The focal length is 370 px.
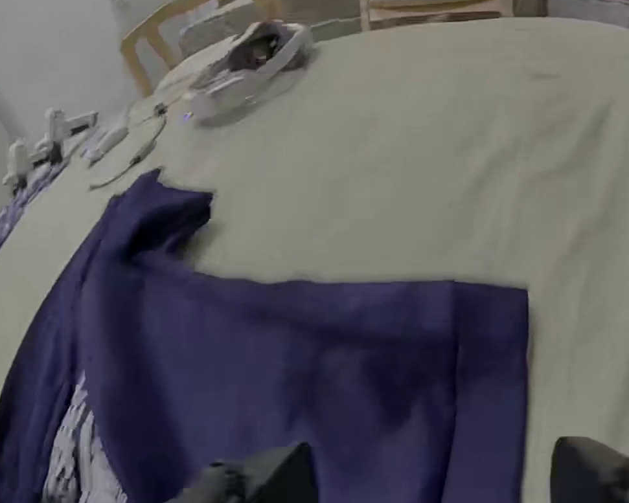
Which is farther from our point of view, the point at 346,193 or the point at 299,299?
the point at 346,193

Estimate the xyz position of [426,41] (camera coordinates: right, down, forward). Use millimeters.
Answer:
(188, -413, 623)

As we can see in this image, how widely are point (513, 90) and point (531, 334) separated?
1.207ft

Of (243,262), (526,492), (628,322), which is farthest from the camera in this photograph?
(243,262)

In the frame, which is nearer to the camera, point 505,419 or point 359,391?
point 505,419

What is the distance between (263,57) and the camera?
25.17 inches

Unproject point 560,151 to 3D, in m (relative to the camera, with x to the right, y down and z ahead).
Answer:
(0.249, -0.113, 0.317)

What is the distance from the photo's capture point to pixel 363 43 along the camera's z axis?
2.303ft

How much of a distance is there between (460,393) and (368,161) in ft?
0.91

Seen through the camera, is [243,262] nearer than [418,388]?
No

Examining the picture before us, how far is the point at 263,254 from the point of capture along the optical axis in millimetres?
366

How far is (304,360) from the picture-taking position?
25.5 cm

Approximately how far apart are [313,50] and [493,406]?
2.615ft

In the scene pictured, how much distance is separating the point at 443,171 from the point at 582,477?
0.33 metres

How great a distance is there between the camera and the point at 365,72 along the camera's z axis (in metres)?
0.59

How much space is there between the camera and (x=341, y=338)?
0.25 meters

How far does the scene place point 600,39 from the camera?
483mm

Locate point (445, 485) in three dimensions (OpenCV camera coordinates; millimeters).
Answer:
(66, 133, 171)

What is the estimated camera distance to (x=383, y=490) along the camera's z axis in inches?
7.16

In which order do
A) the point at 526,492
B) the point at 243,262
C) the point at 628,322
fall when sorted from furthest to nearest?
the point at 243,262 → the point at 628,322 → the point at 526,492

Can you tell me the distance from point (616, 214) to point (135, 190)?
54.0cm

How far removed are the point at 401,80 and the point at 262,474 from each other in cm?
56.3

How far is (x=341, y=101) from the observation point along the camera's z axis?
1.742 ft
